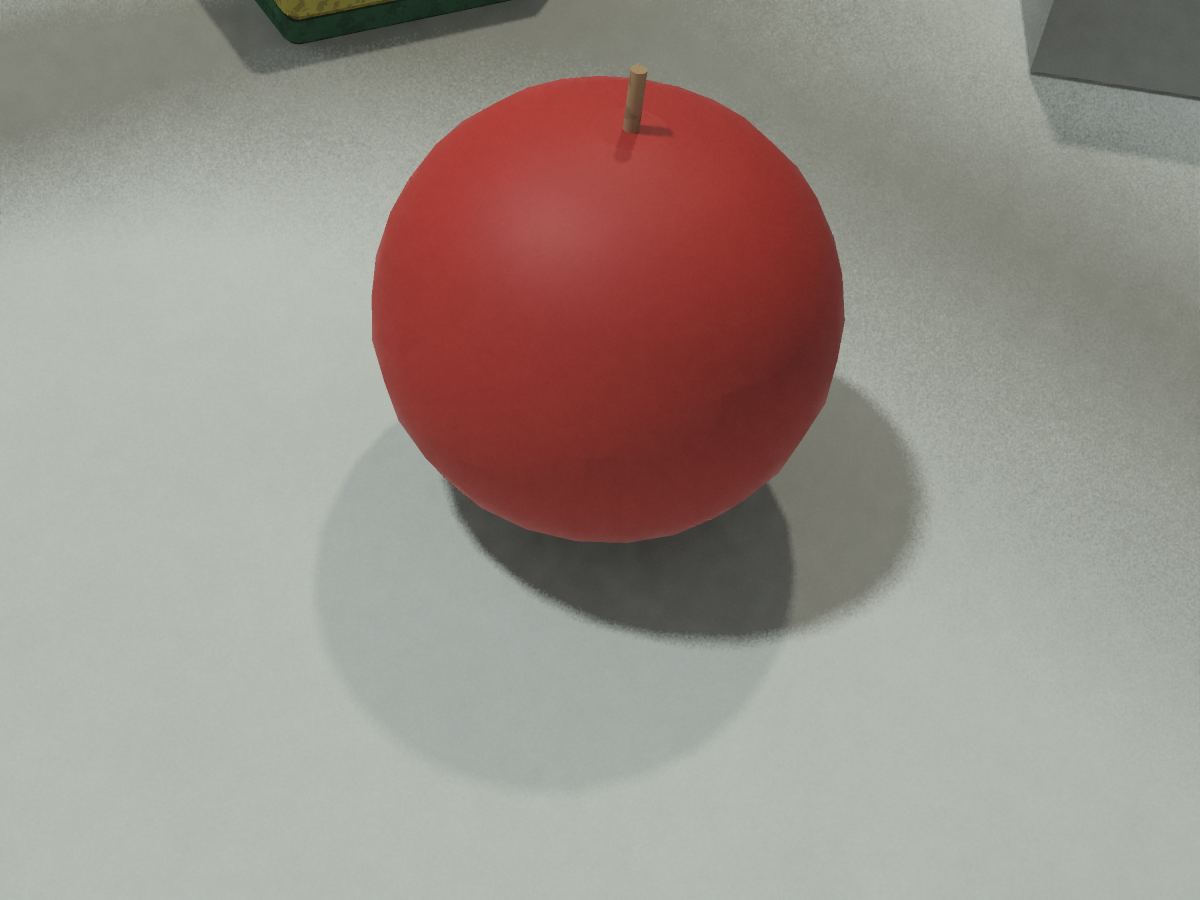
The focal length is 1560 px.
Does the point at <1067, 168> appear closer to the camera than the point at <544, 335> in this picture? Write 1 for yes and 0 for no.
0

What's the distance between the point at <544, 335> and the point at <104, 349>?
I'd say 11.0 cm.

Farther one, the point at <459, 401> or the point at <104, 349>?
The point at <104, 349> is further.

Between the point at <820, 301> and the point at <1067, 168>, what's the distance?
Straight line: 15.5 cm.

Given 10 cm, is the point at <820, 301> nearer the camera than that? Write 1 for yes and 0 for no.
0

